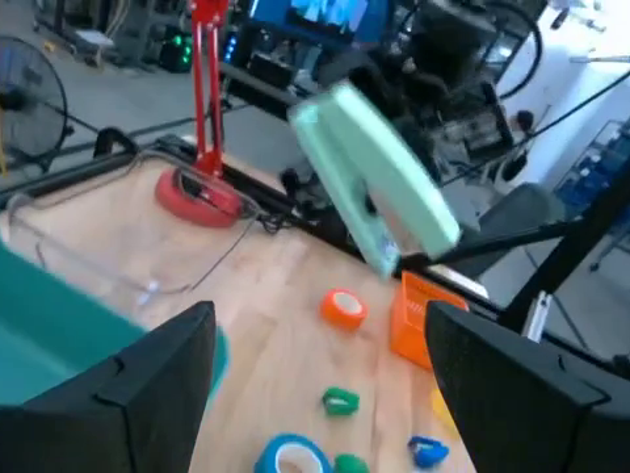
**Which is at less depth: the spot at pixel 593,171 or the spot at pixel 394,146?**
The spot at pixel 394,146

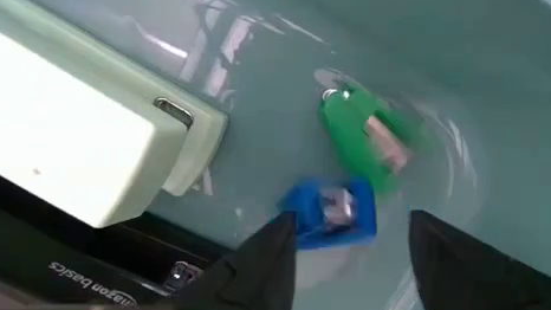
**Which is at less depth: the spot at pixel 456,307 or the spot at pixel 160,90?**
The spot at pixel 456,307

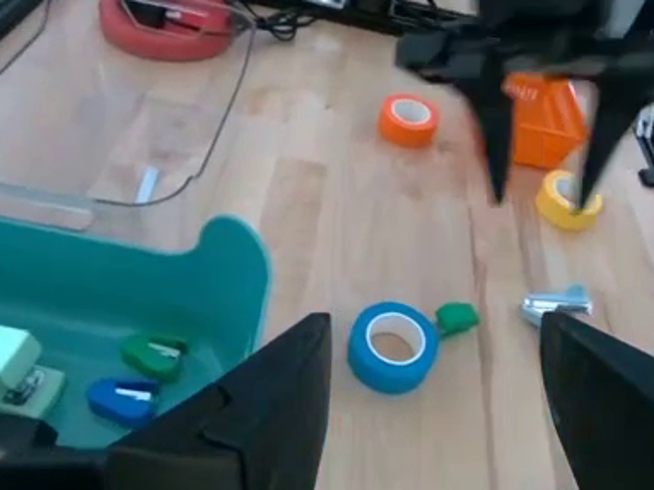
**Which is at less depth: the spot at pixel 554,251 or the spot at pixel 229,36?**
The spot at pixel 554,251

